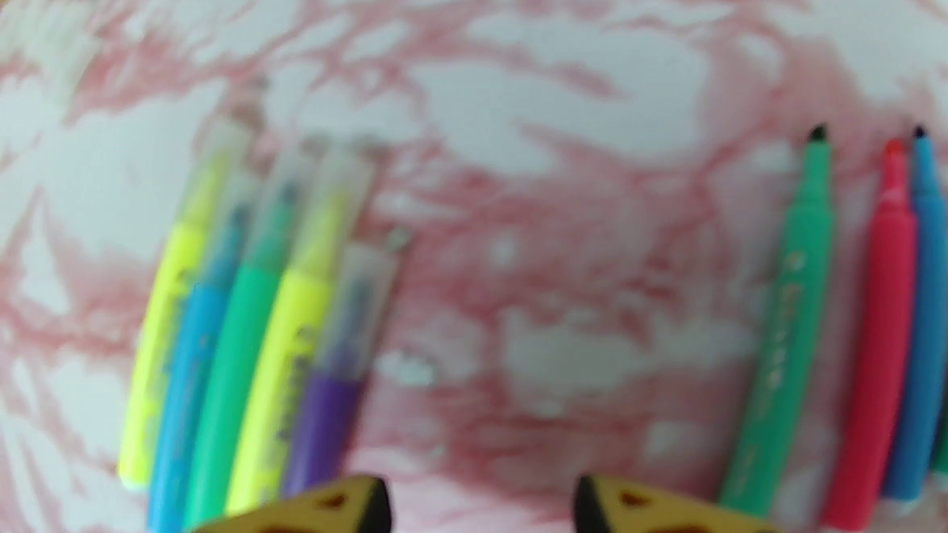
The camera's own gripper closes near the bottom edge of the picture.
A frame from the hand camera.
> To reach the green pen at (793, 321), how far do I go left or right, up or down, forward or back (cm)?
8 to the right, then 1 up, then 4 forward
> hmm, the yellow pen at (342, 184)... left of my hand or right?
left
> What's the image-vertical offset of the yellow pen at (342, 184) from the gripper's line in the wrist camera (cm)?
3 up
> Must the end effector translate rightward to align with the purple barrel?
no
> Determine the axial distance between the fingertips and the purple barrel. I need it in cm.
4
